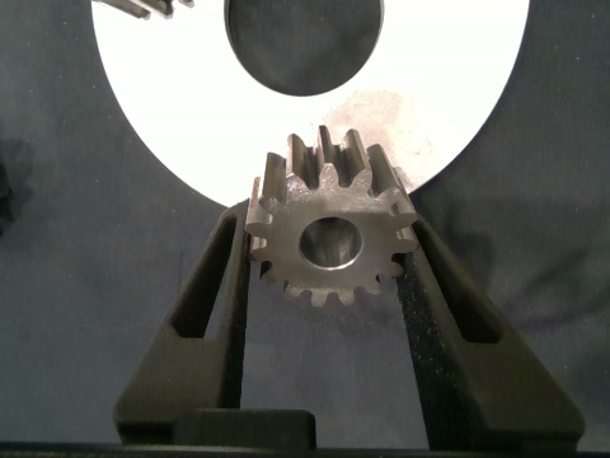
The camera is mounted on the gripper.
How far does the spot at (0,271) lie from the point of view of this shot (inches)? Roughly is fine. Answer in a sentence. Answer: The spot at (0,271) sits 7in from the camera.
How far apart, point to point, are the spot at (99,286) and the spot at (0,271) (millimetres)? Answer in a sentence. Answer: The spot at (0,271) lies at a distance from the spot at (99,286) of about 44mm.
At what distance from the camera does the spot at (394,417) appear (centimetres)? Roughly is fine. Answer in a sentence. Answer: The spot at (394,417) appears at a camera distance of 18cm.
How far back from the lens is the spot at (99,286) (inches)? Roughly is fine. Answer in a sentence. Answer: The spot at (99,286) has a depth from the camera of 7in.
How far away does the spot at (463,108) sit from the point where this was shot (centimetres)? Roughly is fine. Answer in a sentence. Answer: The spot at (463,108) appears at a camera distance of 14cm.
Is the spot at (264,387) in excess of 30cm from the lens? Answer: No
